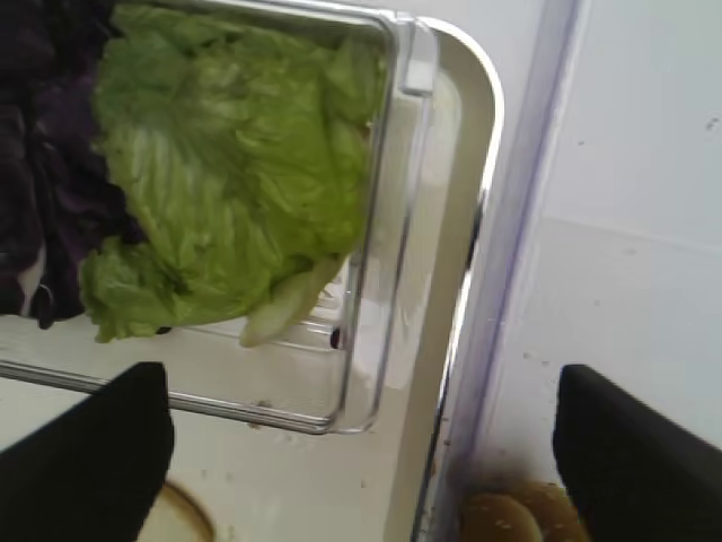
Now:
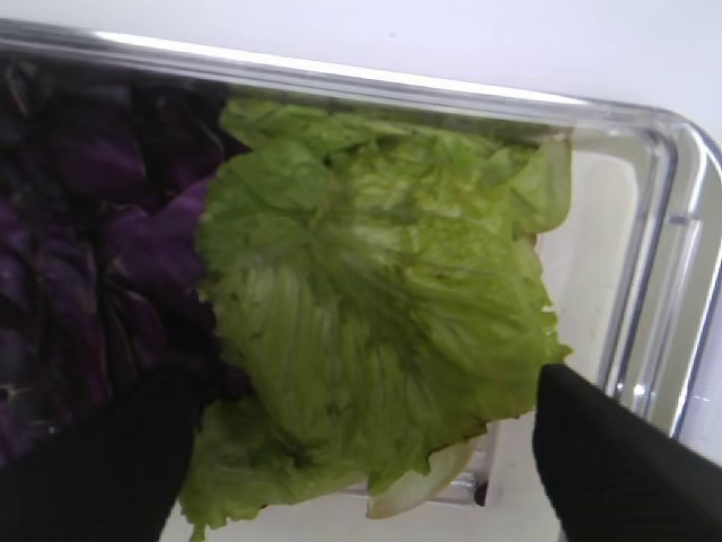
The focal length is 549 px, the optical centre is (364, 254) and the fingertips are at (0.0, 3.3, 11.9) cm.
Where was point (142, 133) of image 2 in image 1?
[58, 29]
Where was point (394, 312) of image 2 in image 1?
[237, 169]
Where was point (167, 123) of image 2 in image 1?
[72, 19]
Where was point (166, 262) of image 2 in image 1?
[76, 126]
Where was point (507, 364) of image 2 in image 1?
[314, 207]
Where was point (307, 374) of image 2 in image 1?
[178, 217]
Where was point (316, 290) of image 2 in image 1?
[183, 152]
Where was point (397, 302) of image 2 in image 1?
[237, 159]
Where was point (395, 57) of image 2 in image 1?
out of view
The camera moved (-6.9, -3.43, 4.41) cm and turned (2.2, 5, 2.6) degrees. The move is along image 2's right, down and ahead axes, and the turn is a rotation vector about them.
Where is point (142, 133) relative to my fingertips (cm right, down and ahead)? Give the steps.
Same point in image 1: (58, 29)
Lens distortion: small
Corrected for the turn = (58, 29) rotated by (-2.2, -5, -2.6) degrees = (-13, 57)
Shift in x = -13 - 142 = -155 px
Pixels from centre = -13 - 364 = -377 px
Depth = (focal length * move right - pixels from centre * move ahead) / shift = (549 * (-6.9) - (-377) * 4.41) / (-155) = (-3788.1 - (-1662.57)) / (-155) = -2125.53 / (-155) = 13.7 cm
Right of the camera = (x - centre x) * depth / focal length = (142 - 364) * 13.7 / 549 = -5.5 cm
Down from the camera = (y - centre y) * depth / focal length = (133 - 254) * 13.7 / 549 = -3.0 cm
Offset = (right, down, depth) - fingertips = (-5.5, -3.0, 13.7) - (0.0, 3.3, 11.9) = (-5.5, -6.3, 1.8) cm
Between the fingers? no
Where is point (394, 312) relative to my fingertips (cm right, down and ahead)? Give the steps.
Same point in image 1: (237, 169)
Lens distortion: small
Corrected for the turn = (237, 169) rotated by (-2.2, -5, -2.6) degrees = (183, 196)
Shift in x = 183 - 394 = -211 px
Pixels from centre = 183 - 364 = -181 px
Depth = (focal length * move right - pixels from centre * move ahead) / shift = (549 * (-6.9) - (-181) * 4.41) / (-211) = (-3788.1 - (-798.21)) / (-211) = -2989.89 / (-211) = 14.2 cm
Right of the camera = (x - centre x) * depth / focal length = (394 - 364) * 14.2 / 549 = 0.8 cm
Down from the camera = (y - centre y) * depth / focal length = (312 - 254) * 14.2 / 549 = 1.5 cm
Offset = (right, down, depth) - fingertips = (0.8, 1.5, 14.2) - (0.0, 3.3, 11.9) = (0.8, -1.8, 2.3) cm
Between the fingers? no
